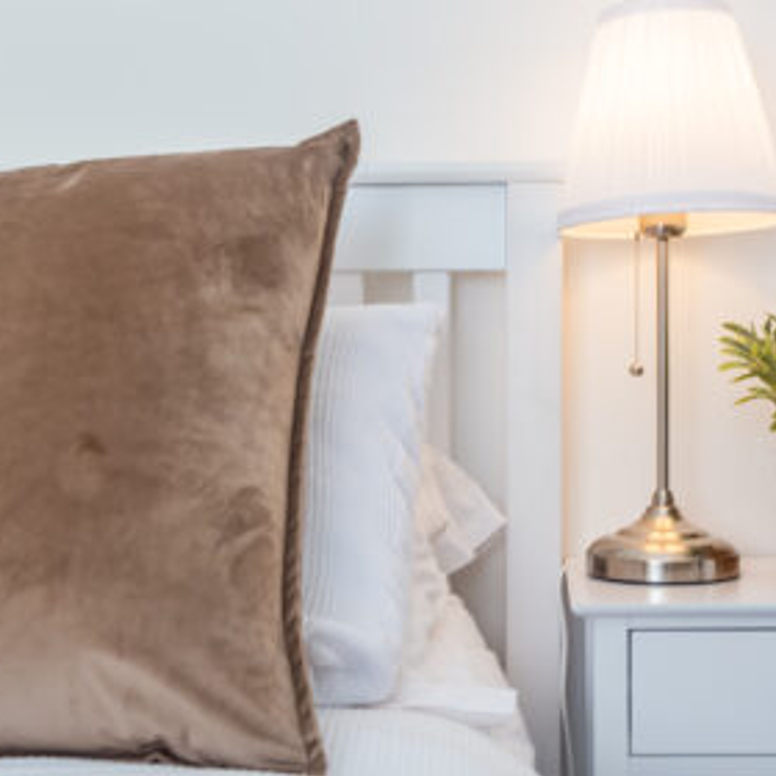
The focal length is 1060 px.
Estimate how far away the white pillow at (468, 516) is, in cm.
124.7
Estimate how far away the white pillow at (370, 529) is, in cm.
94.2
